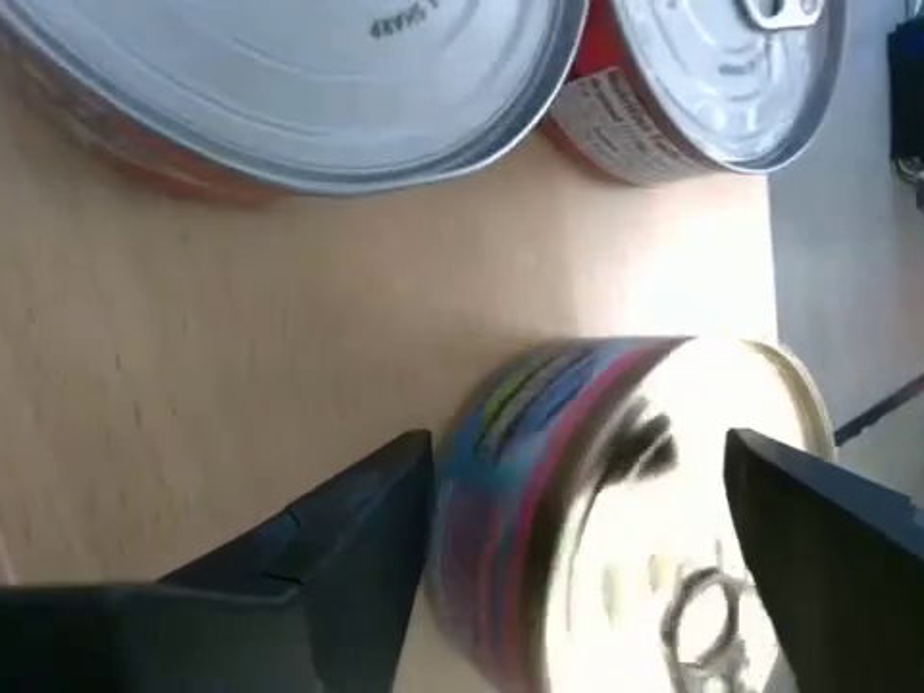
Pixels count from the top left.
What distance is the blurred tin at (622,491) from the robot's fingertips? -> 11 mm in a straight line.
